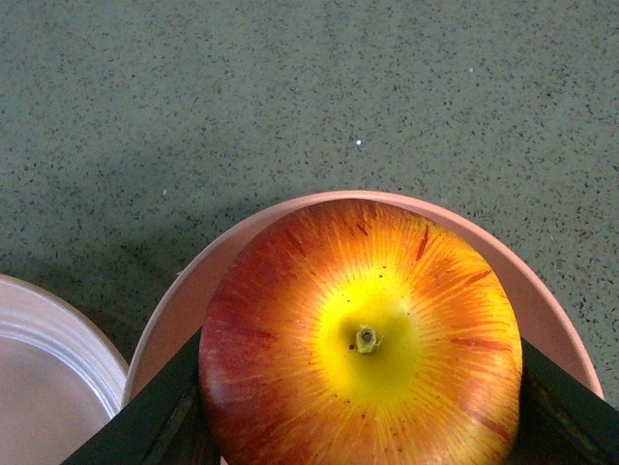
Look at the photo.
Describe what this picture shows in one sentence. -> A red and yellow apple sits over a pink round dish on a speckled grey surface, with part of another pale pink dish at the lower left and dark gripper parts at the bottom edge.
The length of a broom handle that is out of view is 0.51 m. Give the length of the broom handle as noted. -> The broom handle is 0.51 m long.
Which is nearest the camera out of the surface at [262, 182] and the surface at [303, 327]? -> The surface at [303, 327] is the nearer one.
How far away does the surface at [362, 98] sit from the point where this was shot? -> Around 21.9 cm.
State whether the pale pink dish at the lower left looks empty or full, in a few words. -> Empty, as far as visible.
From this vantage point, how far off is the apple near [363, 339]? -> It's 7.1 cm away.
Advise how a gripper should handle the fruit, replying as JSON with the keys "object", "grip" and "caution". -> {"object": "apple", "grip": "hold it gently from opposite sides around its widest part", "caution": "avoid squeezing hard, as it can bruise"}
